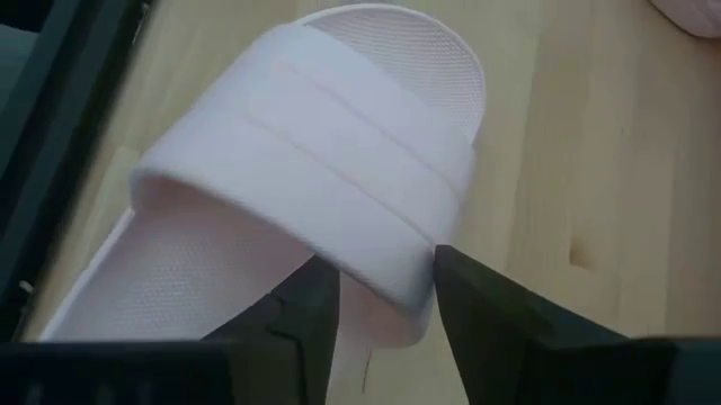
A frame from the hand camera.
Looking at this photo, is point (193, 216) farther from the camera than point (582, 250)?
no
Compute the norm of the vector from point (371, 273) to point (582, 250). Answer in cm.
18.9
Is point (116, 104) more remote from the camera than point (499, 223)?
no
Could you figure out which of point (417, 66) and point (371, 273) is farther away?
point (417, 66)
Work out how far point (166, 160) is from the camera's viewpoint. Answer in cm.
9.1
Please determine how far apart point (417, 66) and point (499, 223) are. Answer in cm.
10.3
